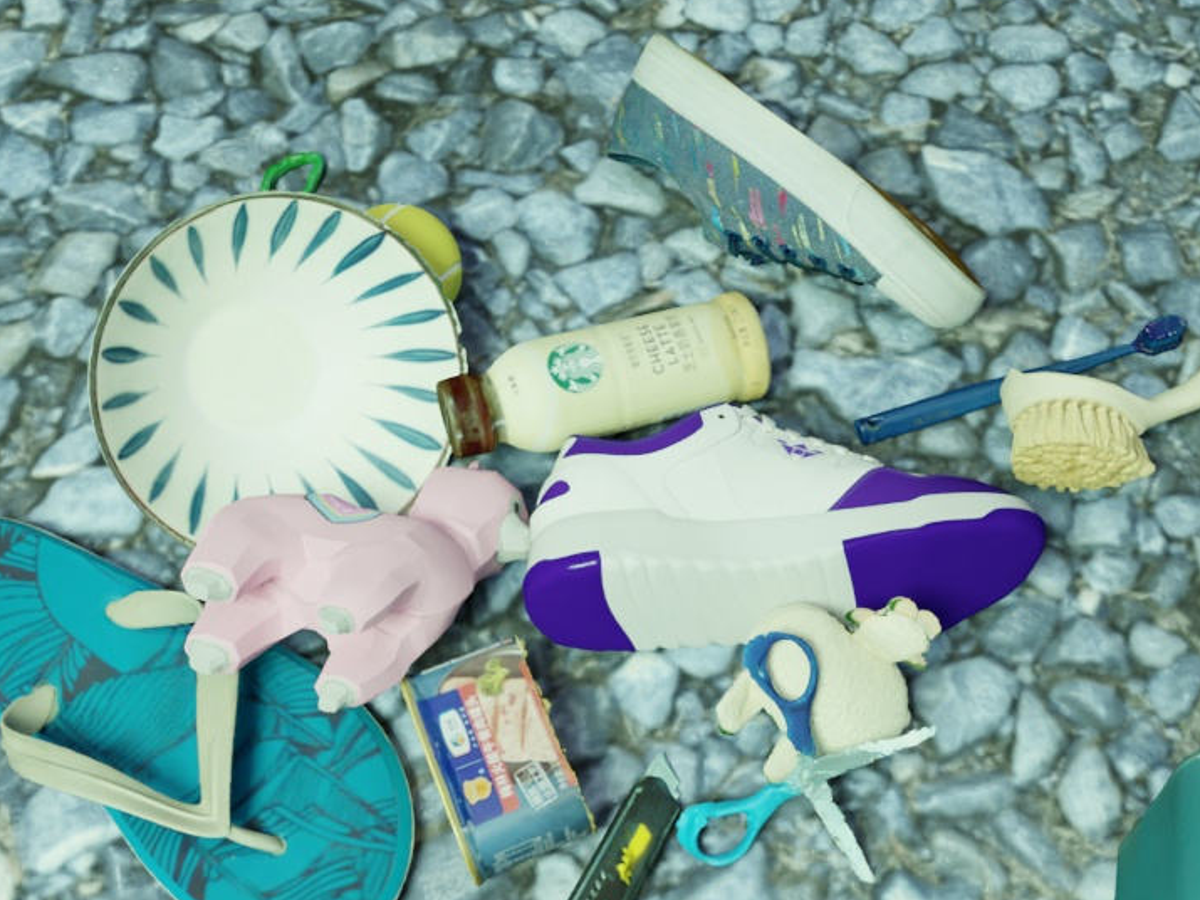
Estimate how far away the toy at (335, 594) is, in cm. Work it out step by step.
Edge pixels: (181, 583), (527, 530)
Actual span parallel to the image plane ≈ 15.9 cm
Span in the image = sqrt((527 - 181)^2 + (583 - 530)^2) = 350 px
Focal length ≈ 1540 px
Depth = focal length * actual span / span in the image = 1540 * 15.9 / 350 = 70.0 cm
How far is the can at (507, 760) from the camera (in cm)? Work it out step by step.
Edge pixels: (457, 657), (536, 856)
Actual span parallel to the image plane ≈ 9.6 cm
Span in the image = sqrt((536 - 457)^2 + (856 - 657)^2) = 214 px
Depth = focal length * actual span / span in the image = 1540 * 9.6 / 214 = 69.1 cm
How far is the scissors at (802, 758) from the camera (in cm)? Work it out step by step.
Edge pixels: (800, 635), (712, 866)
Actual span parallel to the image plane ≈ 10.9 cm
Span in the image = sqrt((800 - 712)^2 + (866 - 635)^2) = 247 px
Depth = focal length * actual span / span in the image = 1540 * 10.9 / 247 = 68.0 cm
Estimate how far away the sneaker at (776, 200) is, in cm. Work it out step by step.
Edge pixels: (626, 87), (959, 326)
Actual span parallel to the image plane ≈ 22.2 cm
Span in the image = sqrt((959 - 626)^2 + (326 - 87)^2) = 410 px
Depth = focal length * actual span / span in the image = 1540 * 22.2 / 410 = 83.4 cm
